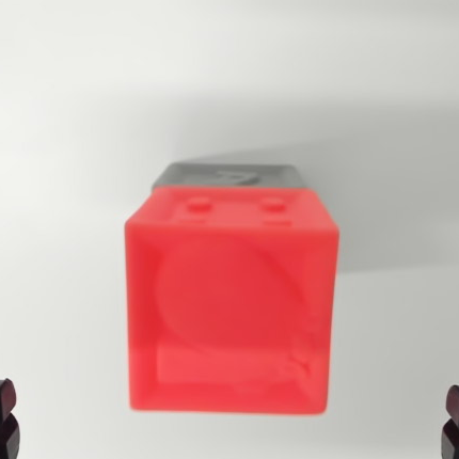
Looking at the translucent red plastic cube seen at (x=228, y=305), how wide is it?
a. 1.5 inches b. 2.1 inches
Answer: b. 2.1 inches
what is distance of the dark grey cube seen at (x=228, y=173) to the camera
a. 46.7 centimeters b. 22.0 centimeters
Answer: b. 22.0 centimeters
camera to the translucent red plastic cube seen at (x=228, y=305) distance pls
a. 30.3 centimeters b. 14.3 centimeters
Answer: b. 14.3 centimeters
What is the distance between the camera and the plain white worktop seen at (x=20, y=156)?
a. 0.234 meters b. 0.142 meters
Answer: a. 0.234 meters
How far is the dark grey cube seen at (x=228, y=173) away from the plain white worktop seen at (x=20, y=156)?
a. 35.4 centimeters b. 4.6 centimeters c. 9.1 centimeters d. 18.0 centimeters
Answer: c. 9.1 centimeters
